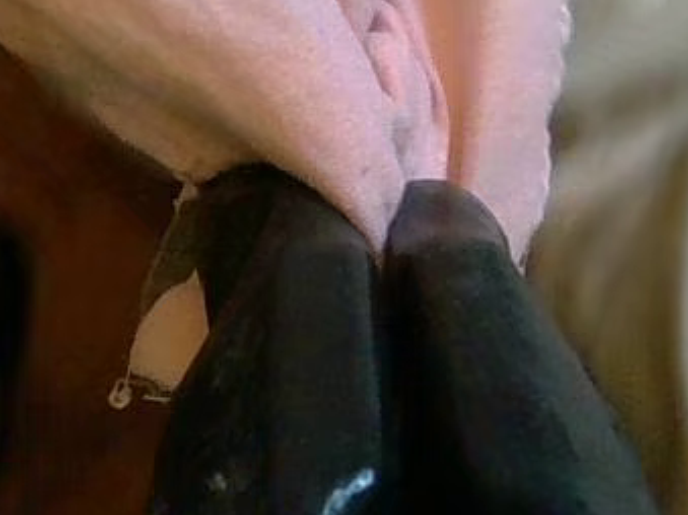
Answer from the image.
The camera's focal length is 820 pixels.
> Guess how far point column 203, row 69 is from the lens.
Approximately 7.5cm
> What is the distance between the camera and point column 313, row 224?
Approximately 6.9cm
> Could you check which is nearer to the camera, point column 254, row 301 or point column 161, row 280?
Point column 254, row 301
> Estimate the true distance between point column 203, row 69 and point column 254, row 301.
Approximately 2.5cm
> Estimate the camera's range to point column 500, row 337.
Approximately 6.2cm
> Does the gap between the lens and point column 96, row 13 exceed 16cm? True or false?
False
